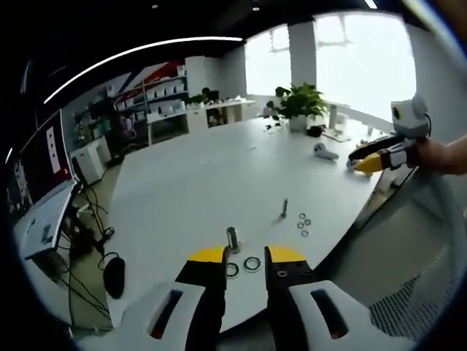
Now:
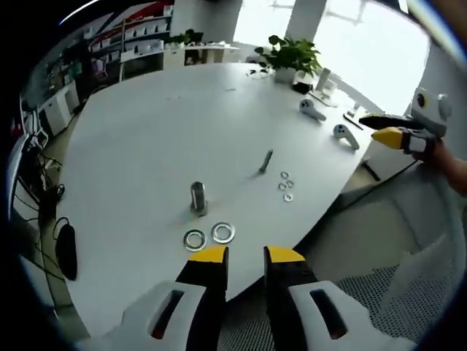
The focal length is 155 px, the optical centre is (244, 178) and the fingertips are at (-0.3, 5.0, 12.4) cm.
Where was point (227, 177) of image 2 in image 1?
[254, 223]
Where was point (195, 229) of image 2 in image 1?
[231, 262]
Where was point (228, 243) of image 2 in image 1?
[256, 271]
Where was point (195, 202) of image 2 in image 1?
[230, 242]
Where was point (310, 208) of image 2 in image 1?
[325, 239]
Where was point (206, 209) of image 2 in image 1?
[240, 248]
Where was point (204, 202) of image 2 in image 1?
[237, 242]
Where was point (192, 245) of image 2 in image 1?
[229, 274]
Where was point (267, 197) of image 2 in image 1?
[288, 235]
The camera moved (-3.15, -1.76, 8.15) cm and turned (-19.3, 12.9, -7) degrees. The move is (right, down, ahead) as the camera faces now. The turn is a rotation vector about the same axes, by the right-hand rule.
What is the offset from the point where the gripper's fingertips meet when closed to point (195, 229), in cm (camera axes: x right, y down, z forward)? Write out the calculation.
Same point in image 1: (231, 262)
Lens distortion: too large to triangulate
Estimated depth ~ 22.8 cm
Right of the camera ~ -7.7 cm
Down from the camera ~ 8.1 cm
Offset = (right, down, depth) - fingertips = (-7.7, 8.1, 22.8) - (-0.3, 5.0, 12.4) = (-7.4, 3.1, 10.4) cm
Would closing now pinch that exact spot? no
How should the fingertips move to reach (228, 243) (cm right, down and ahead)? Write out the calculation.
Same point in image 1: (256, 271)
Lens distortion: too large to triangulate
Estimated depth ~ 22.5 cm
Right of the camera ~ -2.6 cm
Down from the camera ~ 10.0 cm
Offset = (right, down, depth) - fingertips = (-2.6, 10.0, 22.5) - (-0.3, 5.0, 12.4) = (-2.3, 5.0, 10.1) cm
Would closing now pinch that exact spot? no
